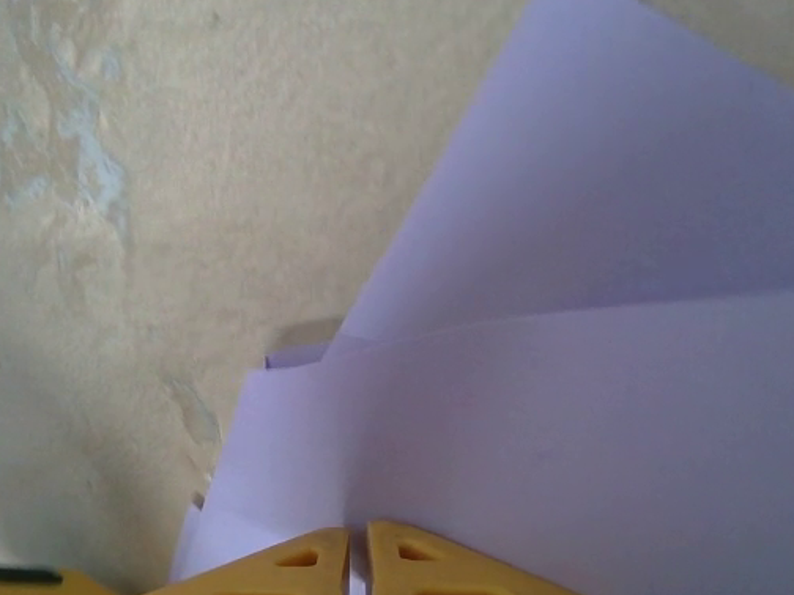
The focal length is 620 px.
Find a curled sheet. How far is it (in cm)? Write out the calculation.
Pixel: (589, 375)
Edge pixels: (527, 568), (636, 3)
Size in the image = sqrt((636 - 527)**2 + (568 - 3)**2) = 575 px
True size ~ 6.1 cm
Depth = focal length * true size / size in the image = 620 * 6.1 / 575 = 6.6 cm
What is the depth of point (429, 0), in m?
0.064
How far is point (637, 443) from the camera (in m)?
0.064
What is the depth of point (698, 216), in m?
0.055
